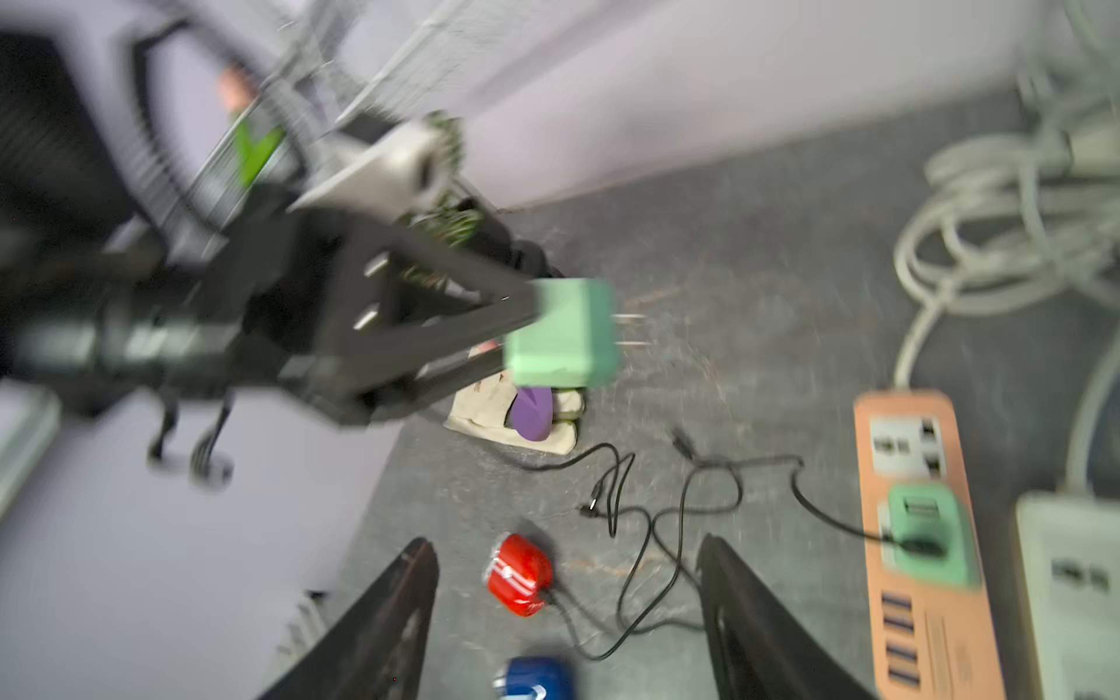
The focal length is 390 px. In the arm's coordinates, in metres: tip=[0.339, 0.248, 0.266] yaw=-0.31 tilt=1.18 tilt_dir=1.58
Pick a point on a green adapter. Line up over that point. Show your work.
Green adapter: pixel (562, 353)
Spot straight below the gripper: (796, 613)
Error right in the image ≈ -0.010 m
Error up in the image ≈ 0.067 m
Image right, in the arm's axes = (cos(yaw), sin(yaw)) = (cos(-0.31), sin(-0.31)) = (0.952, -0.305)
Image up, in the arm's axes = (-sin(yaw), cos(yaw)) = (0.305, 0.952)
Move = error right × image right + error up × image up = -0.010 × (0.952, -0.305) + 0.067 × (0.305, 0.952) = (0.011, 0.067) m
New position = tip + move = (0.339, 0.248) + (0.011, 0.067) = (0.350, 0.315) m
Length of the move = √(0.011² + 0.067²) = 0.068 m
Lined up to begin with (within 0.02 m)? 0.068 ≥ 0.02, so no
